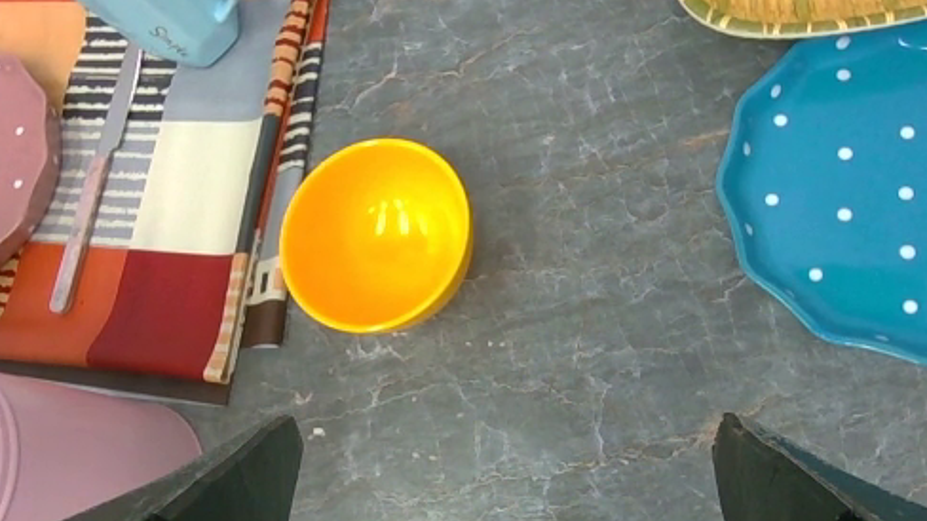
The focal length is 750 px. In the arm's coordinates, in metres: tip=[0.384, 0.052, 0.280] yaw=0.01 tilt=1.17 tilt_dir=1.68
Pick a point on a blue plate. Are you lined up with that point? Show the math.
Blue plate: at (922, 177)
Where the gripper would land, going straight down: (626, 506)
Error right in the image ~ 0.167 m
Error up in the image ~ 0.164 m
Image right, in the arm's axes = (cos(yaw), sin(yaw)) = (cos(0.01), sin(0.01)) = (1.000, 0.010)
Image up, in the arm's axes = (-sin(yaw), cos(yaw)) = (-0.010, 1.000)
Move = error right * image right + error up * image up = 0.167 * (1.000, 0.010) + 0.164 * (-0.010, 1.000) = (0.165, 0.166) m
New position = tip + move = (0.384, 0.052) + (0.165, 0.166) = (0.549, 0.218) m
Distance to move = sqrt(0.165**2 + 0.166**2) = 0.234 m
Lined up (within 0.02 m)? 0.234 >= 0.02, so no
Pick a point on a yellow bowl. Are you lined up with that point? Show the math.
Yellow bowl: at (377, 225)
Where the gripper would land, going straight down: (626, 506)
Error right in the image ~ -0.135 m
Error up in the image ~ 0.162 m
Image right, in the arm's axes = (cos(yaw), sin(yaw)) = (cos(0.01), sin(0.01)) = (1.000, 0.010)
Image up, in the arm's axes = (-sin(yaw), cos(yaw)) = (-0.010, 1.000)
Move = error right * image right + error up * image up = -0.135 * (1.000, 0.010) + 0.162 * (-0.010, 1.000) = (-0.137, 0.161) m
New position = tip + move = (0.384, 0.052) + (-0.137, 0.161) = (0.247, 0.213) m
Distance to move = sqrt((-0.137)**2 + 0.161**2) = 0.211 m
Lined up (within 0.02 m)? 0.211 >= 0.02, so no
